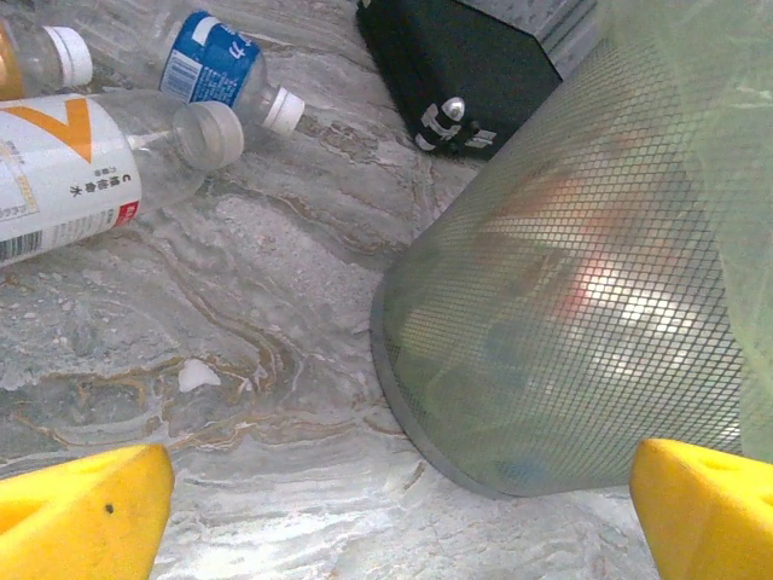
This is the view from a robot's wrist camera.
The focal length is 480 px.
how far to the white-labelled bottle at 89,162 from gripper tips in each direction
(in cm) left by 14.0 cm, up by 3.3 cm and forward by 14.6 cm
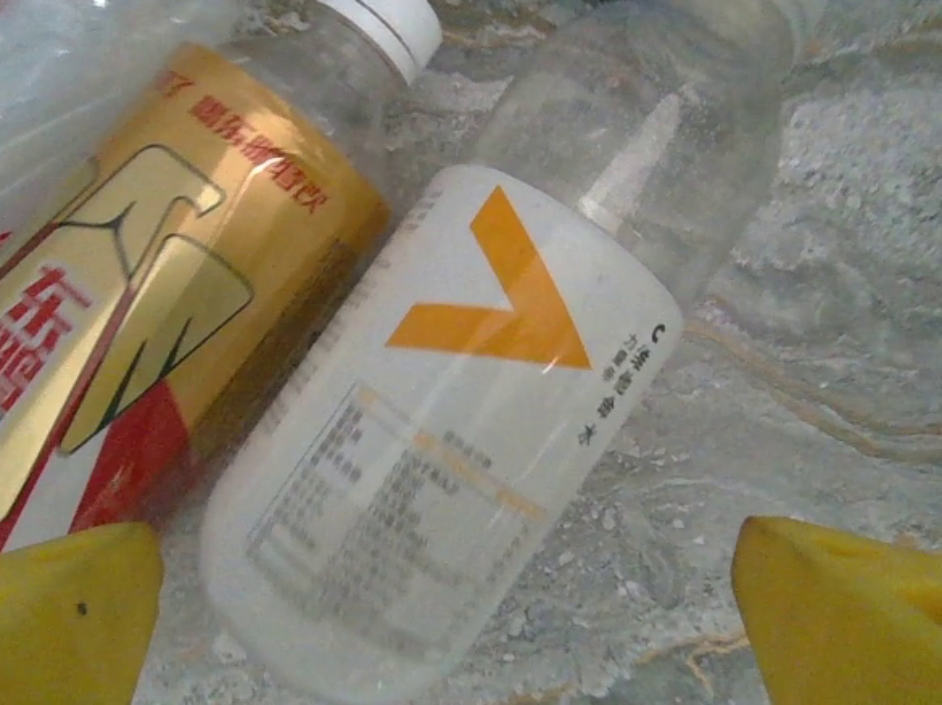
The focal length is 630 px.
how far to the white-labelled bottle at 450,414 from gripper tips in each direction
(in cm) right by 0.1 cm, up by 0.7 cm and forward by 2.6 cm
